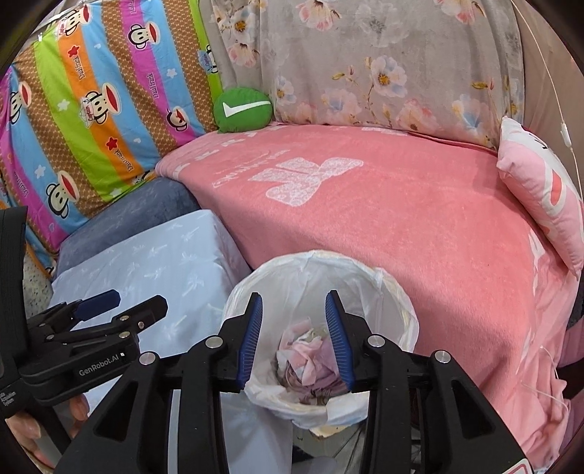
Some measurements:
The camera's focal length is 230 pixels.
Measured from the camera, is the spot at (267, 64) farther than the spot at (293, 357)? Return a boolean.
true
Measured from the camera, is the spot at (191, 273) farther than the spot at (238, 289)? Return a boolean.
true
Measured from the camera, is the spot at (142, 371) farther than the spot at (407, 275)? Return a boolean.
false
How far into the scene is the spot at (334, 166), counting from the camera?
approximately 560 millimetres
